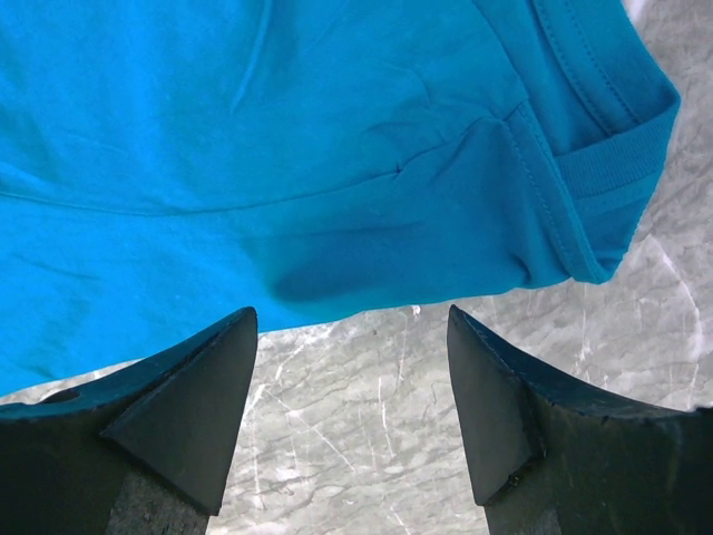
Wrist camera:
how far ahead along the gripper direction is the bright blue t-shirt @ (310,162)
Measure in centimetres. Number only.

4.0

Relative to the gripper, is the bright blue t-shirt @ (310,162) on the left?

Yes

